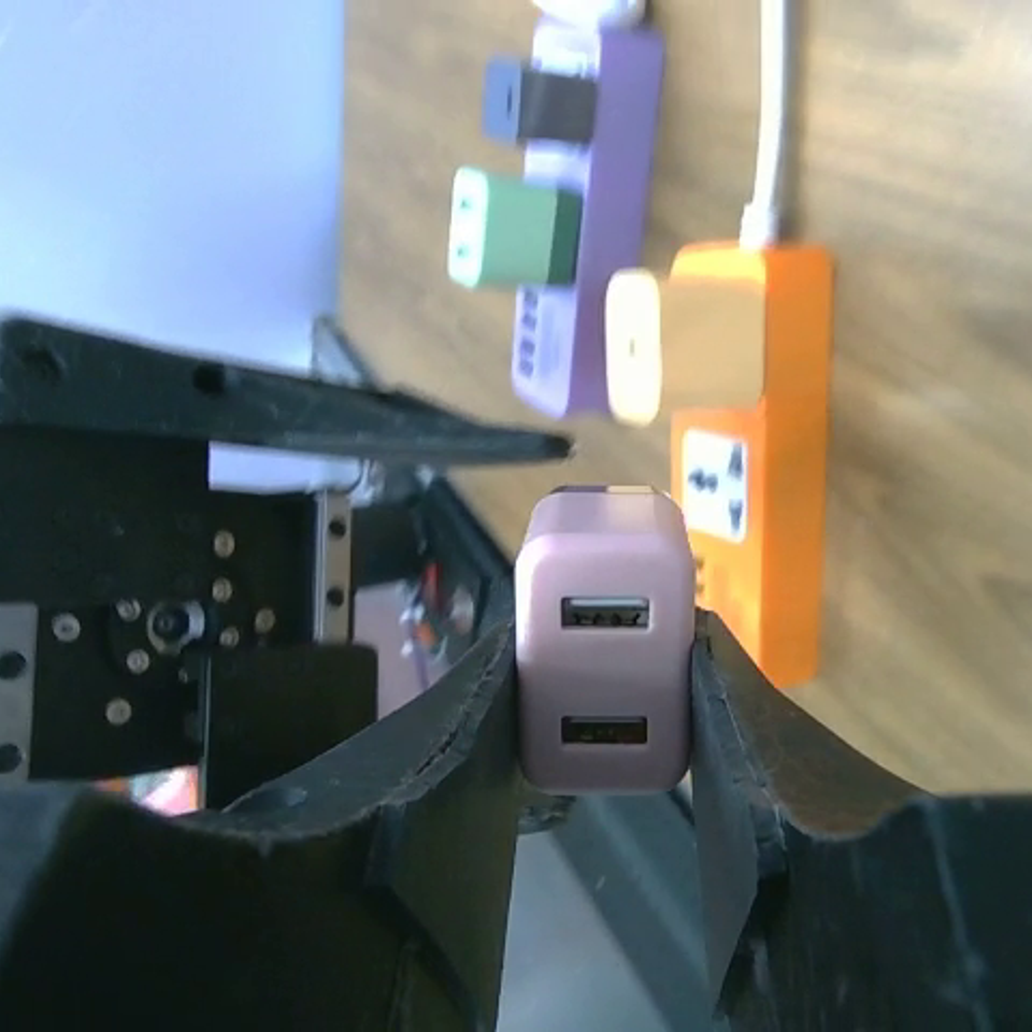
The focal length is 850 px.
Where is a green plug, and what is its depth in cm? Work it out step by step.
Location: (512, 233)
Endpoints: (450, 226), (578, 235)
Size in pixels = √((578 − 450)² + (235 − 226)²) = 128 px
True size ≈ 5.1 cm
Depth = focal length × true size ÷ size in pixels = 850 × 5.1 ÷ 128 = 33.9 cm
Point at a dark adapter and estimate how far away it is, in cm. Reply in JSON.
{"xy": [529, 104], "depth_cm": 31.1}
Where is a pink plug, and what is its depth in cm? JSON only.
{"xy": [605, 689], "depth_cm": 10.8}
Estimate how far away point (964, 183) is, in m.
0.24
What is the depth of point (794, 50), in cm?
27.8
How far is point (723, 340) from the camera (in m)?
0.26
